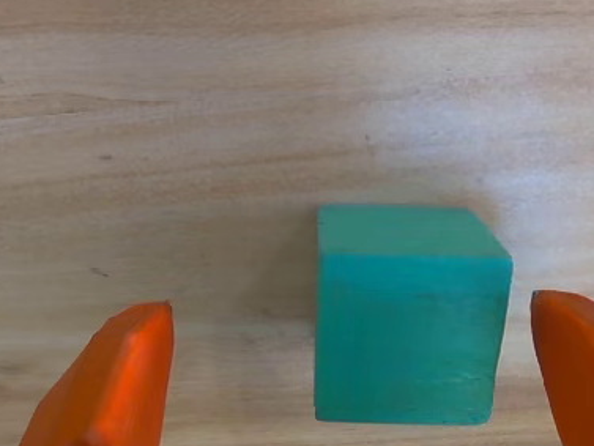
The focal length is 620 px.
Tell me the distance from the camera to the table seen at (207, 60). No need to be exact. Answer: It's roughly 15 centimeters from the lens.
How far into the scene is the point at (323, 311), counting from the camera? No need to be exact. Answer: Close to 13 centimeters.
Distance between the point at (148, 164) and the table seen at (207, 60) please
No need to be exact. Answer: About 3 centimeters, straight-line.
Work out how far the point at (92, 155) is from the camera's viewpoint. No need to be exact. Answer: Roughly 16 centimeters.
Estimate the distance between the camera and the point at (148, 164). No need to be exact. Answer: I'd estimate 16 centimeters.
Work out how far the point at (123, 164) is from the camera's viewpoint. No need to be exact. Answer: It's 16 centimeters away.
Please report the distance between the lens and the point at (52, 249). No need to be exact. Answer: 17 centimeters.
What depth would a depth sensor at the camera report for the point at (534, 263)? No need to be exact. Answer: Estimated at 17 centimeters.
